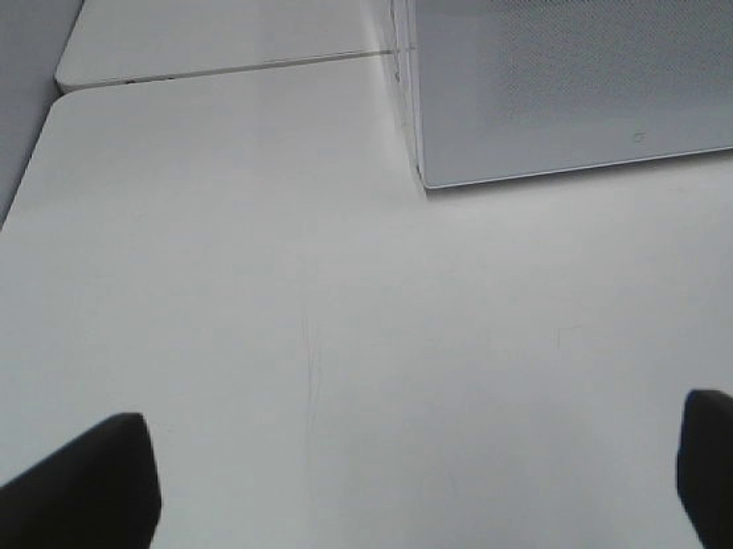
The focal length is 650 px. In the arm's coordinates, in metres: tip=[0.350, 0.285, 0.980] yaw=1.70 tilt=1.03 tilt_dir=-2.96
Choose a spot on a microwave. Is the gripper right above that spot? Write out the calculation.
Microwave: pixel (519, 86)
Going straight down, the gripper lands: below the image
Offset right in the image ≈ 0.059 m
Offset up in the image ≈ 0.344 m
Image right, in the arm's axes = (cos(yaw), sin(yaw)) = (cos(1.70), sin(1.70)) = (-0.129, 0.992)
Image up, in the arm's axes = (-sin(yaw), cos(yaw)) = (-0.992, -0.129)
Move = offset right × image right + offset up × image up = 0.059 × (-0.129, 0.992) + 0.344 × (-0.992, -0.129) = (-0.349, 0.014) m
Target = tip + move = (0.350, 0.285) + (-0.349, 0.014) = (0.001, 0.299) m
Length of the move = √((-0.349)² + 0.014²) = 0.349 m
Lined up (within 0.02 m)? 0.349 ≥ 0.02, so no
